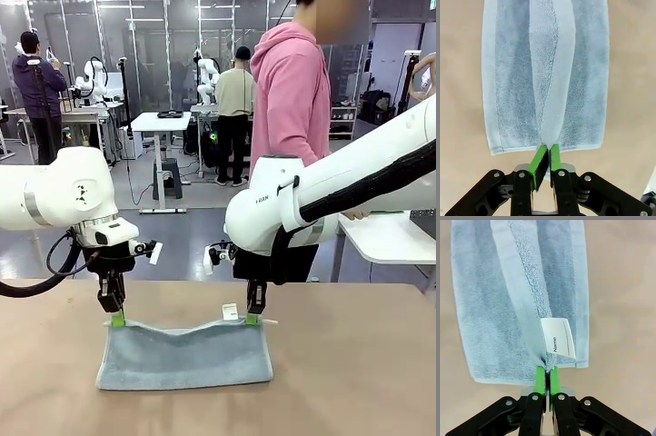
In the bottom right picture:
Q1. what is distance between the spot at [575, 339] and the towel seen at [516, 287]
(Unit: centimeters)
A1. about 10.2 centimeters

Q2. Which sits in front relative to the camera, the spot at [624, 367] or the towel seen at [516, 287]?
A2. the towel seen at [516, 287]

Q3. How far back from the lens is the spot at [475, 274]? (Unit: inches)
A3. about 7.5 inches

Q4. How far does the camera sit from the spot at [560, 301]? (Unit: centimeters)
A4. about 20.2 centimeters

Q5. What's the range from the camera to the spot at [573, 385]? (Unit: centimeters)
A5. about 23.4 centimeters

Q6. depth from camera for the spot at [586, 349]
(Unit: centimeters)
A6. about 21.9 centimeters

